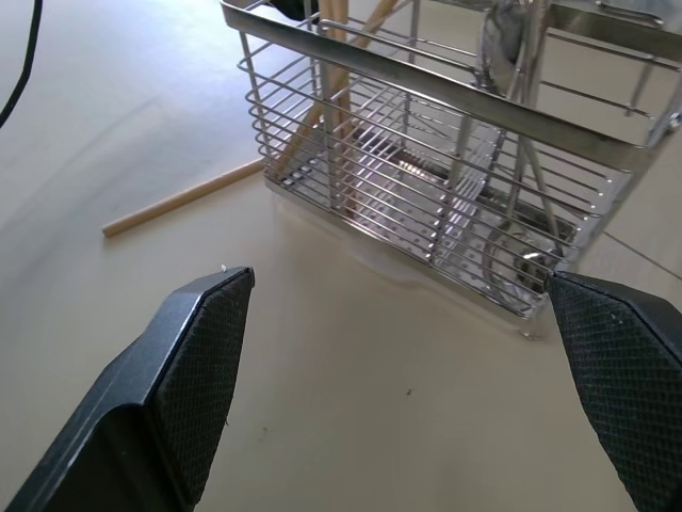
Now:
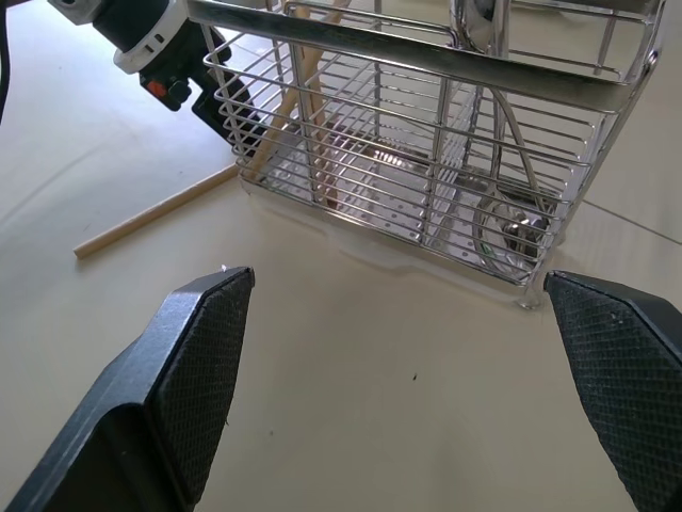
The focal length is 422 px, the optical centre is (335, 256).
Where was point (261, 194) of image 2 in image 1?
[282, 194]
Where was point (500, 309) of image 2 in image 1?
[502, 337]
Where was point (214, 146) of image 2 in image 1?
[244, 138]
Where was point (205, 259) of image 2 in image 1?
[222, 252]
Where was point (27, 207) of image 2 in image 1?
[62, 181]
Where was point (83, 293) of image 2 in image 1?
[106, 272]
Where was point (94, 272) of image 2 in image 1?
[117, 252]
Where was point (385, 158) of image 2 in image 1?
[407, 171]
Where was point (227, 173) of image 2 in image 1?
[253, 166]
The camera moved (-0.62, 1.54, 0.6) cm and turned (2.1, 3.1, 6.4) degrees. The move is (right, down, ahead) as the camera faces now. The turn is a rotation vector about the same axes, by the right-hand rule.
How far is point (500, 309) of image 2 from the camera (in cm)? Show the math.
Match in image 1: (502, 337)
Lens distortion: small
Without the rotation = (502, 337) rotated by (-2.1, -3.1, -6.4) degrees = (486, 334)
Disparity in y = 334 − 309 = 25 px
Pixels from centre = 334 − 256 = 78 px
Depth = (focal length × move down − pixels from centre × move ahead) ÷ disparity = (422 × 1.54 − 78 × 0.6) ÷ 25 = (649.88 − 46.8) ÷ 25 = 603.08 ÷ 25 = 24.1 cm
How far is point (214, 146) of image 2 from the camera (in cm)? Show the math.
Match in image 1: (244, 138)
Lens distortion: small
Without the rotation = (244, 138) rotated by (-2.1, -3.1, -6.4) degrees = (209, 165)
Disparity in y = 165 − 146 = 19 px
Pixels from centre = 165 − 256 = -91 px
Depth = (focal length × move down − pixels from centre × move ahead) ÷ disparity = (422 × 1.54 − (-91) × 0.6) ÷ 19 = (649.88 − (-54.6)) ÷ 19 = 704.48 ÷ 19 = 37.1 cm
